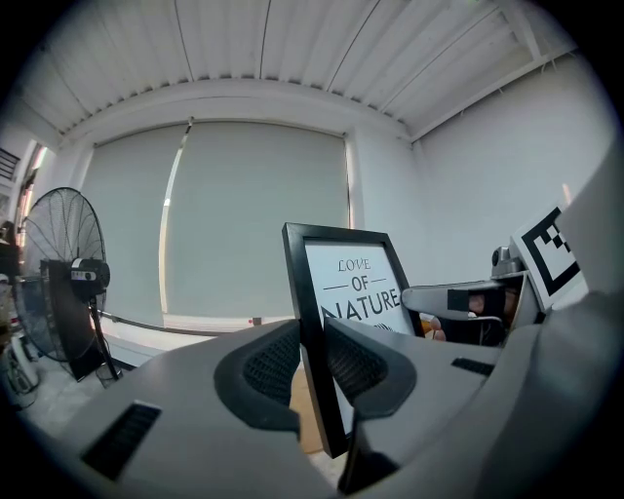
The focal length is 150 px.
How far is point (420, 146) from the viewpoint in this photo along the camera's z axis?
194.5 cm

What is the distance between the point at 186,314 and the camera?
47.28 inches

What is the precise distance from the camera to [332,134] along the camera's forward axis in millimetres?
1800

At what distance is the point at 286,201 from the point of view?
5.210 feet

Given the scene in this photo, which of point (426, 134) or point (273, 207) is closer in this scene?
point (273, 207)

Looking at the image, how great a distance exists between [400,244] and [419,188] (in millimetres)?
1135

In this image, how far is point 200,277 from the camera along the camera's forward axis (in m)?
1.28

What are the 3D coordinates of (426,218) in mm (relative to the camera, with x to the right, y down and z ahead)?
(1806, -466, 1995)

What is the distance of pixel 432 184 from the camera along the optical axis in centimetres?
189.2

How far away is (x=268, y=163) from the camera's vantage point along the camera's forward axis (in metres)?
1.54

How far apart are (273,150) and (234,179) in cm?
59.2

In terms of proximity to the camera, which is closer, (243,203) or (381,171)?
(243,203)

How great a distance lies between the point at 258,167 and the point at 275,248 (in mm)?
950

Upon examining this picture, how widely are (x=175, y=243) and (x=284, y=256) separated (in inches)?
46.26

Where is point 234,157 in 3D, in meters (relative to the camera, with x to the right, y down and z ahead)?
(-0.902, -1.039, 1.415)

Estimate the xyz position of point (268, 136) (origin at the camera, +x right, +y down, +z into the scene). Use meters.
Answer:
(-0.557, -1.387, 1.542)

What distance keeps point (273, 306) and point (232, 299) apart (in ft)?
1.44

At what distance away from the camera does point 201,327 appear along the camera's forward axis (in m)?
1.29

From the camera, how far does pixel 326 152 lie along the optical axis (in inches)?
69.75

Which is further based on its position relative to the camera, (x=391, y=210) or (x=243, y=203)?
(x=391, y=210)

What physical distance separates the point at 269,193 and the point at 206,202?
0.69m
